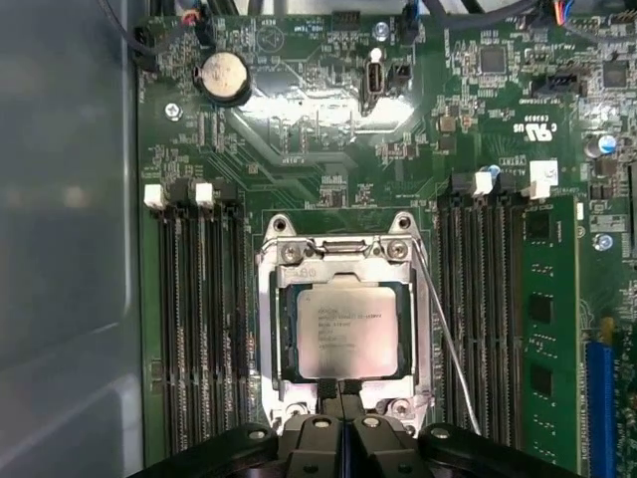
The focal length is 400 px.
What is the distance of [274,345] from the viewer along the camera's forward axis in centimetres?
17.3

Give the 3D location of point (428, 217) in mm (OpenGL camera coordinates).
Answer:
(51, 12, -179)

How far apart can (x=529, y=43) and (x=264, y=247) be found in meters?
0.155

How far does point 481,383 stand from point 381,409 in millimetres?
47

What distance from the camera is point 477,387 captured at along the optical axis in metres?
0.176

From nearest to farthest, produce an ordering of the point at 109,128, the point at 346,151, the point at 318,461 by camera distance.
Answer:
the point at 318,461
the point at 109,128
the point at 346,151

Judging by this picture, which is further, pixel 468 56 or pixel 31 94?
pixel 468 56

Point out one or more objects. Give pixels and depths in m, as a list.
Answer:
- cover (270, 330): 0.173 m
- cpu (348, 332): 0.169 m

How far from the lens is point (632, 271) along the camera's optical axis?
18.1 cm

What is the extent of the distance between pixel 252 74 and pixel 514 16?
0.400 feet

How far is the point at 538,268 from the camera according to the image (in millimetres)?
162

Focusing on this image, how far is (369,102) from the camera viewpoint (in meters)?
0.176

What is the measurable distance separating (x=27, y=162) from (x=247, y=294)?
0.307 feet

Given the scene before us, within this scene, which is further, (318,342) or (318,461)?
(318,342)

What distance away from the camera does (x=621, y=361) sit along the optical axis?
164 millimetres

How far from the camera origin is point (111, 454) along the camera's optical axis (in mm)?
156

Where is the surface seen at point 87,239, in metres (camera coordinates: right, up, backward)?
(-0.081, 0.001, -0.138)

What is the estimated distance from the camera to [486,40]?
0.181 meters
